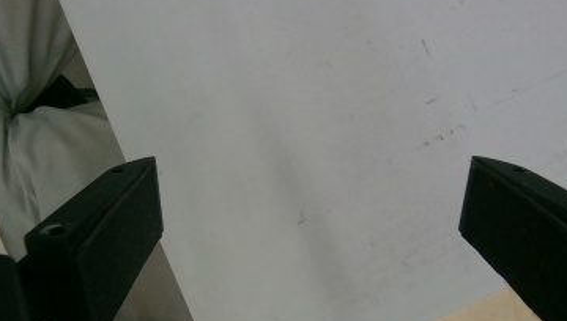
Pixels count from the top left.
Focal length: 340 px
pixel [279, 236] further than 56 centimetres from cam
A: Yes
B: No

B

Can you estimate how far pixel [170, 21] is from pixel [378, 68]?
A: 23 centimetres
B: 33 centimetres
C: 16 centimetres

C

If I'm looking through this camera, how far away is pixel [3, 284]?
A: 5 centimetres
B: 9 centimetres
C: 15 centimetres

A

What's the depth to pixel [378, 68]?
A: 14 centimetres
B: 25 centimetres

B

